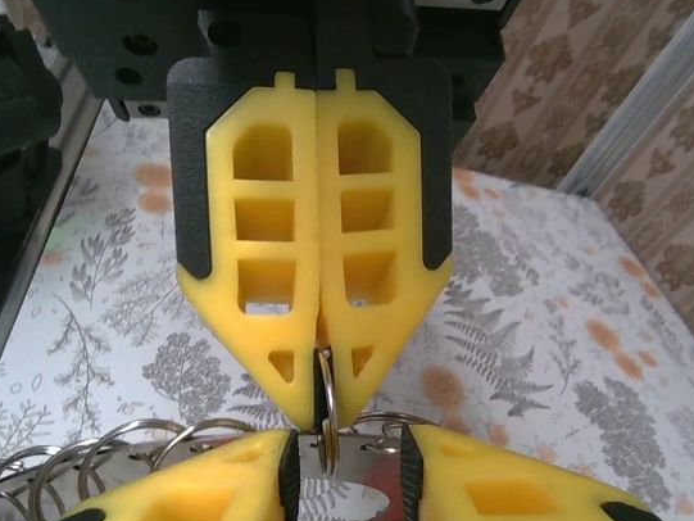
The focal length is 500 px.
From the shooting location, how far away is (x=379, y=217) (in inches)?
3.87

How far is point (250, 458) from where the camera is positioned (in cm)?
7.9

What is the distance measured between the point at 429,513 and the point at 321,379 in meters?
0.030

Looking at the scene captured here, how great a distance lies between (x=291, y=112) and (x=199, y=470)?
0.199 feet

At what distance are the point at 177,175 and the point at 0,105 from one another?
0.279m

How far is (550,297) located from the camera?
0.565m

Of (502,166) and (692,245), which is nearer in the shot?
(692,245)

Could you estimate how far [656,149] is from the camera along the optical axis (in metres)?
0.746

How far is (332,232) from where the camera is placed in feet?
0.298

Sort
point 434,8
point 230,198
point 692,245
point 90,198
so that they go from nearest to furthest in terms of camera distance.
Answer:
1. point 230,198
2. point 434,8
3. point 90,198
4. point 692,245

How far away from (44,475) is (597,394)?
0.455 m

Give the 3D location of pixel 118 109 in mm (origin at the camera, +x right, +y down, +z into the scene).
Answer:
(-57, -38, 125)

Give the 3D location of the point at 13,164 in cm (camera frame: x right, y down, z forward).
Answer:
(-22.9, -6.6, 33.9)

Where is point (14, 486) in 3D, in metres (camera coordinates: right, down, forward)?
(-0.158, 0.108, 0.235)

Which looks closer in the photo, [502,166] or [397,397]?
[397,397]

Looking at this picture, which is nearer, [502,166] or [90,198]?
[90,198]

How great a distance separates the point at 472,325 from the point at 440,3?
406mm

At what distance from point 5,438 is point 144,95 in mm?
261

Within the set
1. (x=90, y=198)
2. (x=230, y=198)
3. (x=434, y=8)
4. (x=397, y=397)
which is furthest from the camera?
(x=90, y=198)

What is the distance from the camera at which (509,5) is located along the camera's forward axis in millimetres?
116

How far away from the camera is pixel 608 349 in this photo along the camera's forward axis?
20.96 inches

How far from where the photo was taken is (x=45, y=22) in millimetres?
95

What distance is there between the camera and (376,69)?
91mm
